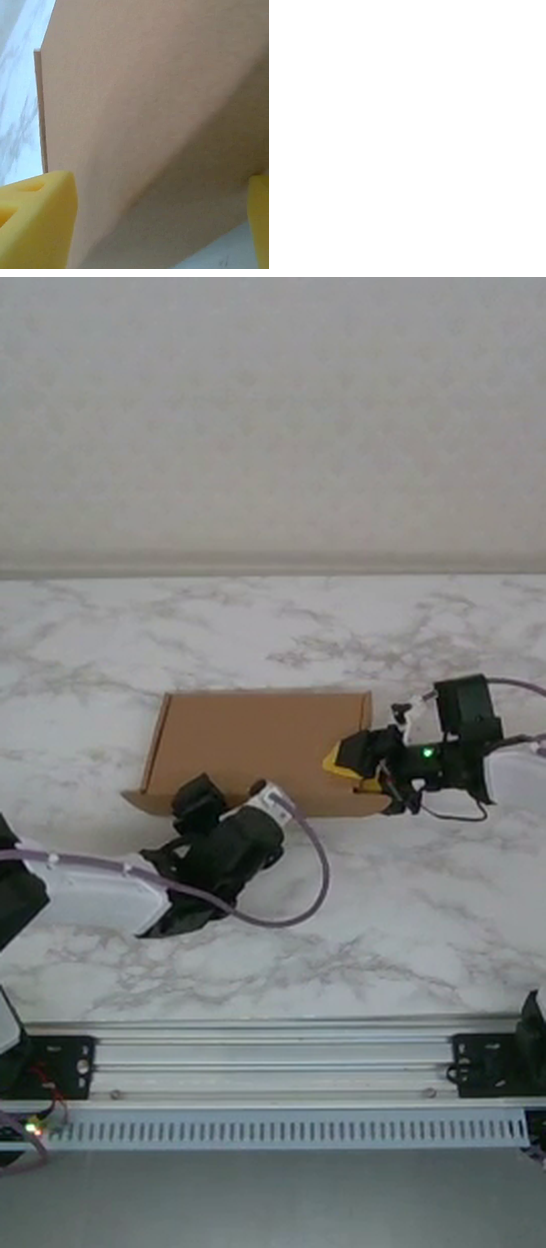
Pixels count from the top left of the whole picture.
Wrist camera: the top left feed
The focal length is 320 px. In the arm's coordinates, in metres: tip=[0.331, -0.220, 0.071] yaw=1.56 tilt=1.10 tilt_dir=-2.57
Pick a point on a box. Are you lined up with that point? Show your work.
Box: pixel (211, 33)
Going straight down, the gripper lands at: (164, 189)
Error right in the image ≈ 0.033 m
Error up in the image ≈ 0.032 m
Image right, in the arm's axes = (cos(yaw), sin(yaw)) = (cos(1.56), sin(1.56)) = (0.011, 1.000)
Image up, in the arm's axes = (-sin(yaw), cos(yaw)) = (-1.000, 0.011)
Move = error right × image right + error up × image up = 0.033 × (0.011, 1.000) + 0.032 × (-1.000, 0.011) = (-0.032, 0.033) m
New position = tip + move = (0.331, -0.220) + (-0.032, 0.033) = (0.299, -0.187) m
Length of the move = √((-0.032)² + 0.033²) = 0.046 m
Lined up (within 0.02 m)? 0.046 ≥ 0.02, so no
